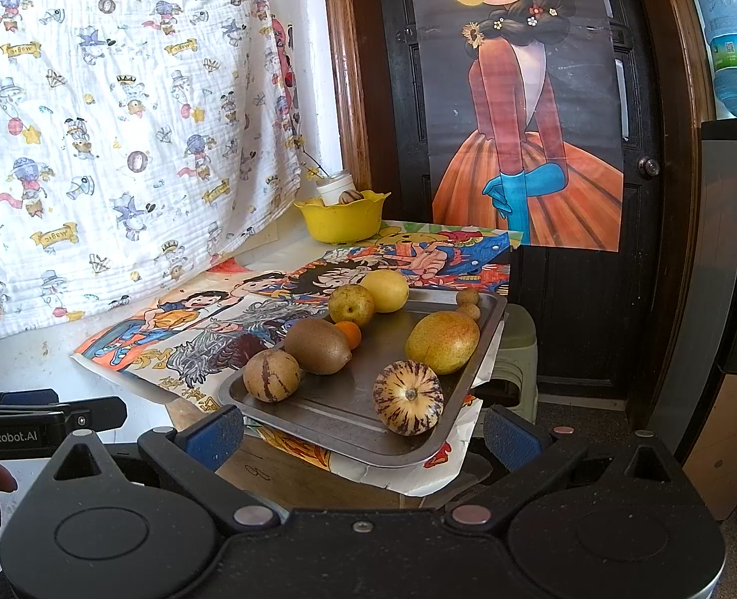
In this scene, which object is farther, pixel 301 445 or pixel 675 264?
pixel 675 264

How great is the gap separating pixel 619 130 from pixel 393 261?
815 millimetres

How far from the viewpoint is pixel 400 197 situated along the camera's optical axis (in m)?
1.15

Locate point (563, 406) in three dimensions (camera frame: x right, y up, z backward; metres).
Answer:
(0.687, -0.365, -1.139)

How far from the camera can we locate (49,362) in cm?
37.3

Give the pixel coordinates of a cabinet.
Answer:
(727, 324)

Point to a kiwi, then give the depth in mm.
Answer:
[317,345], 330 mm

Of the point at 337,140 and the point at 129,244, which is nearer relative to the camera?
the point at 129,244

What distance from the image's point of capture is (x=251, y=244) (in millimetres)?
758

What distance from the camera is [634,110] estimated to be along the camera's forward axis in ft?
2.52

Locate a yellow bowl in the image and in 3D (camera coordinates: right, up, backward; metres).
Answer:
[340, 217], at (-0.058, 0.174, -0.779)

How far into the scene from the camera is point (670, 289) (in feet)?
2.51

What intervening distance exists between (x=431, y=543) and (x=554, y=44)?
1.19 m

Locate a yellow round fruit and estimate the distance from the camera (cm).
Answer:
(385, 290), 44.3 cm

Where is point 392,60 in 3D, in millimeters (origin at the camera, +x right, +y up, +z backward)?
(77, 741, -983)

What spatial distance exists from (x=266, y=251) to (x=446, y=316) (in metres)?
0.58

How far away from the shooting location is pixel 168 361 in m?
0.35

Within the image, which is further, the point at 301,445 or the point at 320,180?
the point at 320,180

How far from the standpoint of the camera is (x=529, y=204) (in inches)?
39.57

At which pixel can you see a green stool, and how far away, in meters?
(518,354), 0.907 meters

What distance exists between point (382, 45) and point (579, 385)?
129.9 cm

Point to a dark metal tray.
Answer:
(339, 409)

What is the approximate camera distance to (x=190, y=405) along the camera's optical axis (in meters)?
0.29
